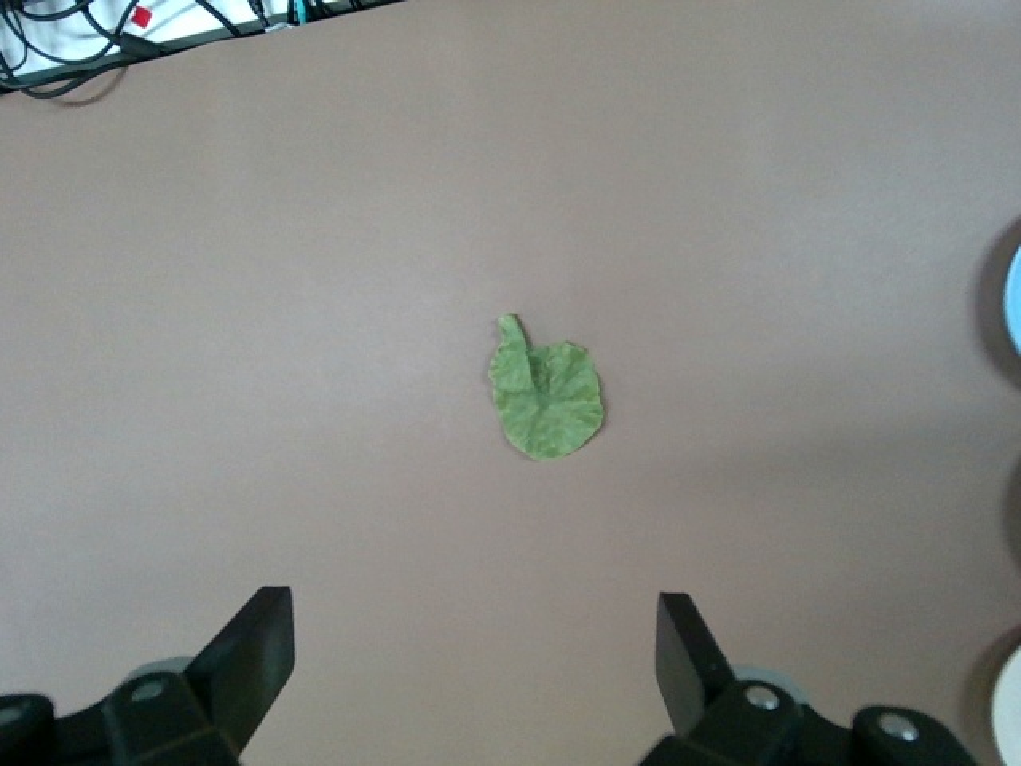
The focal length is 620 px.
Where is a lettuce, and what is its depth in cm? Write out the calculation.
Pixel: (546, 396)
Edge pixels: (493, 394), (597, 373)
Span in pixels = sqrt((597 - 493)^2 + (394 - 373)^2) = 106 px
True span: about 10.4 cm
Distance from the camera = focal length * true span / span in pixels = 620 * 10.4 / 106 = 60.8 cm
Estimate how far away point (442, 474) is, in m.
0.630
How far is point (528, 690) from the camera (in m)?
0.634
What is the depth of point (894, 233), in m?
0.576
